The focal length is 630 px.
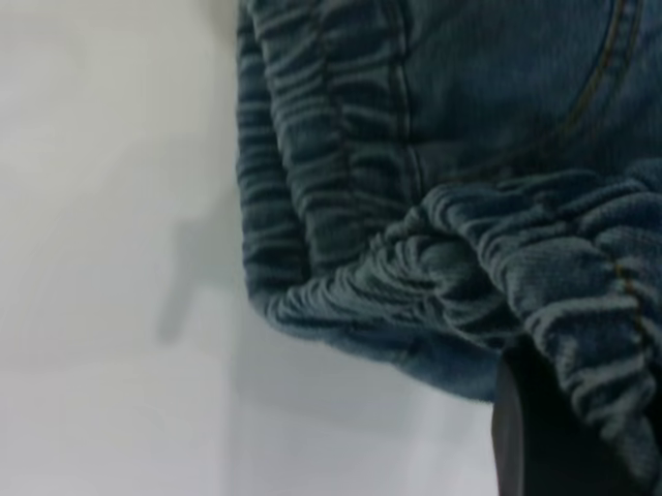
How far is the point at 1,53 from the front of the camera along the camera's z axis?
0.706 feet

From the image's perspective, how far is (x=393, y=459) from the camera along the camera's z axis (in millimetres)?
257

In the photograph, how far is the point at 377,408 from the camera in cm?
25.2

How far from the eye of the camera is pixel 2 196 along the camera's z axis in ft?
0.741

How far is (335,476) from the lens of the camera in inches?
10.14
